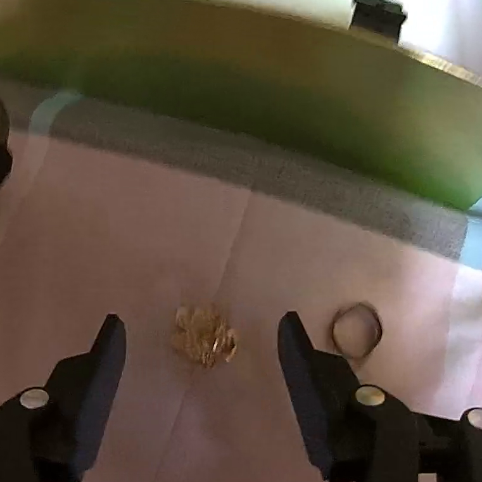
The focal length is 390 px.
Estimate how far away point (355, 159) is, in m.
0.153
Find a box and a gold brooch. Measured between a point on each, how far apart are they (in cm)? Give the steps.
Box: pixel (242, 78), depth ≈ 13.6 cm
Gold brooch: pixel (203, 336), depth ≈ 13.9 cm
Offset across the image ≈ 9.5 cm
Depth offset = 13.9 - 13.6 = 0.3 cm
Straight-line distance = √(offset across the image² + depth offset²) = √(9.5² + 0.3²) = 9.5 cm
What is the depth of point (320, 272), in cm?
14.5
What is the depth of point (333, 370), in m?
0.086
